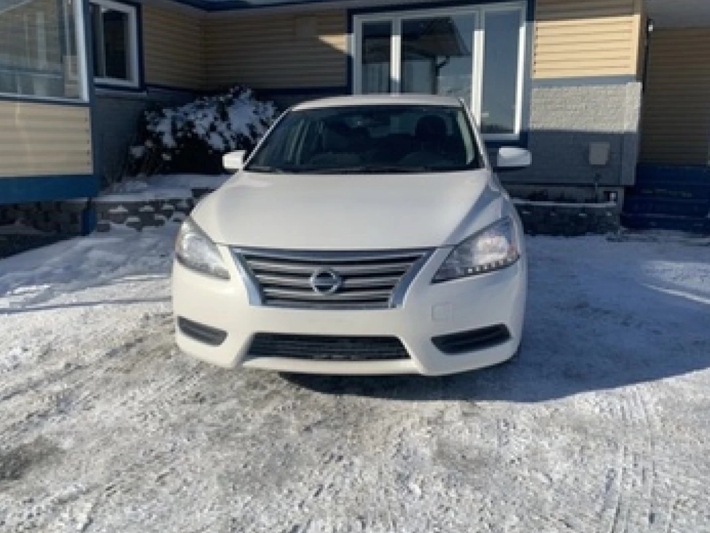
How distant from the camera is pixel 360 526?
2.25 m

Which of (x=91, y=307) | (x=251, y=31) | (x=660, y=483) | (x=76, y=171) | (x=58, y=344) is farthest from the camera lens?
(x=251, y=31)

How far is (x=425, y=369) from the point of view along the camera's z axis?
293 cm

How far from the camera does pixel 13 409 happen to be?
3.21 metres

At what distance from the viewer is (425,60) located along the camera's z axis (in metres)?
9.93

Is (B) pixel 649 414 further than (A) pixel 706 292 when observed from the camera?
No

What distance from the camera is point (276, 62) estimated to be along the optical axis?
10.9 m

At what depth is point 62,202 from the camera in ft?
24.5

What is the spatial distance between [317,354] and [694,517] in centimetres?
166

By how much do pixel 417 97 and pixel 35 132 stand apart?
439cm

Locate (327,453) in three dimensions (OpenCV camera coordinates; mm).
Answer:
(-122, 835, 2759)

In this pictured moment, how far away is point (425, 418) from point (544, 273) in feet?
11.1

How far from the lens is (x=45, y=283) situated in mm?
5501

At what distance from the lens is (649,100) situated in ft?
41.1

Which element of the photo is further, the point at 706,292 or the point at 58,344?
the point at 706,292

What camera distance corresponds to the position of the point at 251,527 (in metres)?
2.25

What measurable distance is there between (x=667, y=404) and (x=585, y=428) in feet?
1.90

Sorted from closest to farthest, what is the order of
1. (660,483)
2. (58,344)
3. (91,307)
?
(660,483) < (58,344) < (91,307)

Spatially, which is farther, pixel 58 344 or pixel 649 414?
pixel 58 344

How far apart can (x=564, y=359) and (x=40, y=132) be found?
19.7ft

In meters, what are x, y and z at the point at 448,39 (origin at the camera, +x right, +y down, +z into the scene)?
(1.49, -3.60, 9.70)

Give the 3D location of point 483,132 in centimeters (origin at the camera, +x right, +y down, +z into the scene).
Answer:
(204, -211, 968)

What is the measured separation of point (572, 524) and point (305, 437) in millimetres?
1227
